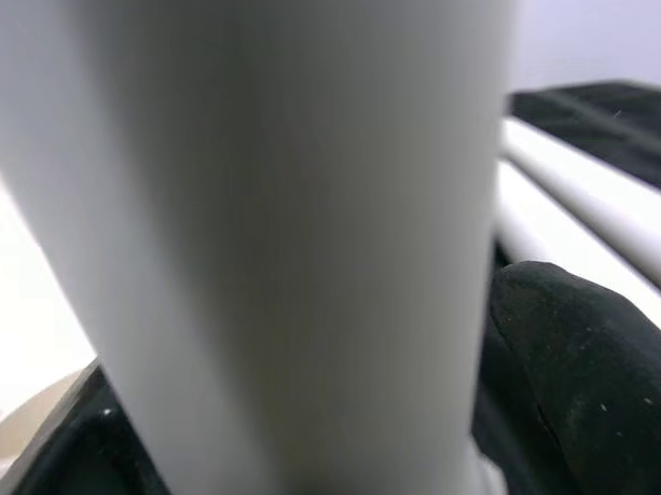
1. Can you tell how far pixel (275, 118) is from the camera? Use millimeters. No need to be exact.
about 70 millimeters
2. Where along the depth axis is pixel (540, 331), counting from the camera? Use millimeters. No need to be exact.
about 79 millimeters
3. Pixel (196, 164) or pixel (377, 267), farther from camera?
pixel (377, 267)
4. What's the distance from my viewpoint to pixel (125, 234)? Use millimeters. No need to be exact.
about 83 millimeters
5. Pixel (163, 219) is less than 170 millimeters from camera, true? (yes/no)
yes
